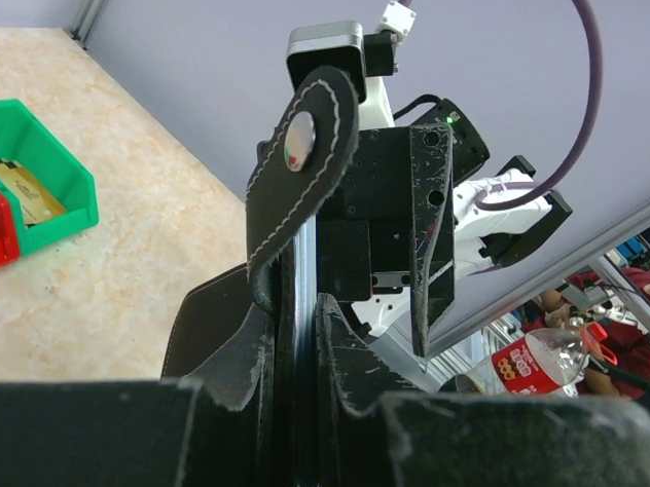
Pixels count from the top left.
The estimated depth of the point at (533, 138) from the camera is 79.6 centimetres.
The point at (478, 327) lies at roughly 96.1 centimetres from the camera.
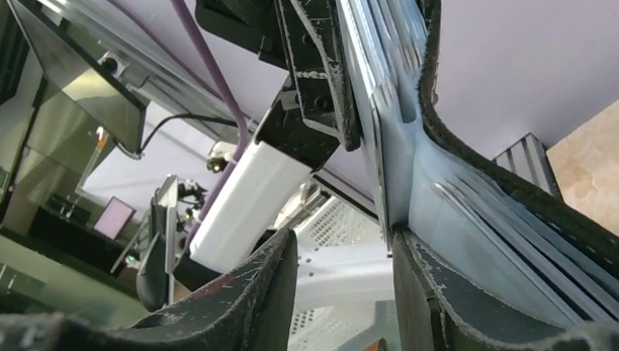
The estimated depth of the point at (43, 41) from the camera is 61.2 centimetres.
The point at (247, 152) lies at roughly 36.6 centimetres from the camera.
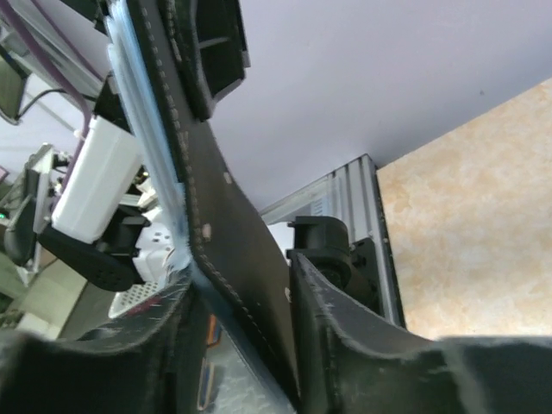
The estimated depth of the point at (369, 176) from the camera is 67.9 centimetres.
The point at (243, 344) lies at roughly 11.2 centimetres from the camera.
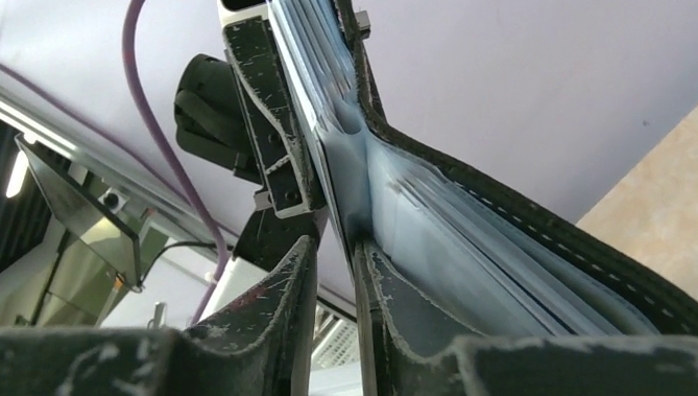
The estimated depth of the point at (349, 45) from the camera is 12.0 centimetres.
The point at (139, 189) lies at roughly 72.7 centimetres from the camera.
